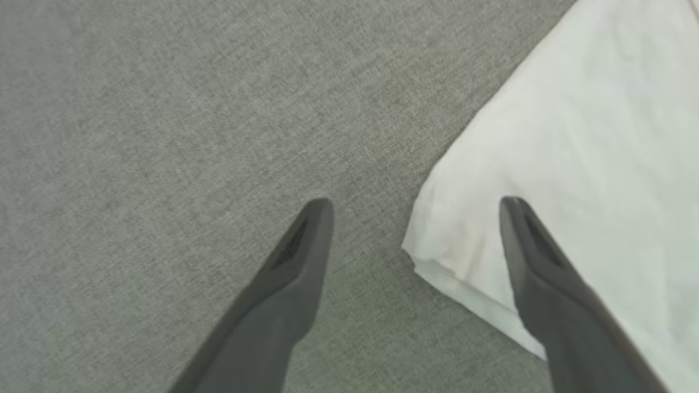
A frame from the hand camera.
> Quick sanity check: the white sleeve near (625, 189) more than 6.8 in out from the camera? Reply YES or NO.
NO
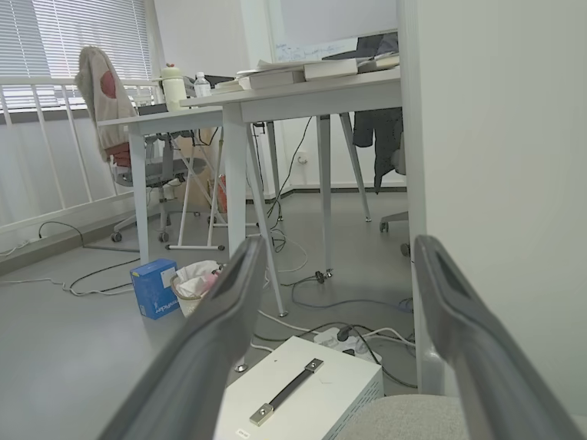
> Quick sanity check: the white box near (294, 411) more than 50 in out from the camera? Reply YES or NO.
NO
